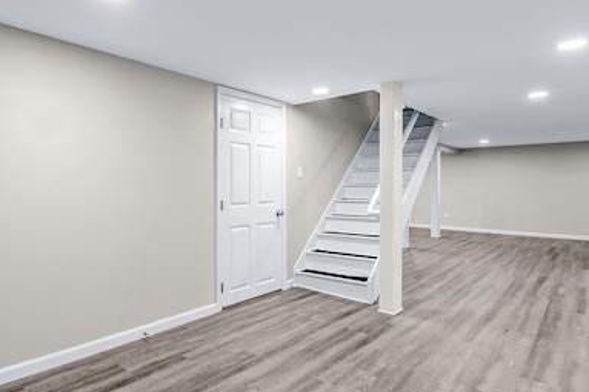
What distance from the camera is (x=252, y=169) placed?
13.5ft

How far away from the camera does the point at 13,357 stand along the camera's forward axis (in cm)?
214

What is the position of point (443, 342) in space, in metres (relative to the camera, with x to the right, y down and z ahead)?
(1.16, 1.20, 3.43)

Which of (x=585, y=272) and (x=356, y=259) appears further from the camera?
(x=585, y=272)

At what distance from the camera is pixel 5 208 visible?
208 cm

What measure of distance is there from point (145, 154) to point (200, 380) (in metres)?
1.79

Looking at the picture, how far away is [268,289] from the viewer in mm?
4450

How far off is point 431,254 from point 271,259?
415 cm

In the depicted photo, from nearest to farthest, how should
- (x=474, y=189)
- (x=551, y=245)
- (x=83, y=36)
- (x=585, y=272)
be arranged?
(x=83, y=36)
(x=585, y=272)
(x=551, y=245)
(x=474, y=189)

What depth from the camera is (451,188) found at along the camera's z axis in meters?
11.4

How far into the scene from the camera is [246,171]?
403 centimetres

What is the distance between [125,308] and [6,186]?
1318 millimetres

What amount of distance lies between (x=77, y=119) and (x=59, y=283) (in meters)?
1.20

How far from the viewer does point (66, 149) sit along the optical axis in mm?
2393

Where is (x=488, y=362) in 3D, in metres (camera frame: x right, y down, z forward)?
(1.36, 1.22, 3.13)

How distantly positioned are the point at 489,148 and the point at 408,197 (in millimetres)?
7193

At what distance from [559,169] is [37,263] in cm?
1127

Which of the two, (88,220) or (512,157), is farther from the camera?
(512,157)

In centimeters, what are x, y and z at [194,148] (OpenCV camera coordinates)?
(-98, -46, 341)

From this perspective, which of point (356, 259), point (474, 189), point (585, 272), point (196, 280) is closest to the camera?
point (196, 280)

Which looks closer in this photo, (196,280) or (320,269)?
(196,280)

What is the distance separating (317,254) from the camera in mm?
4976

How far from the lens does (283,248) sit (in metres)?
4.62
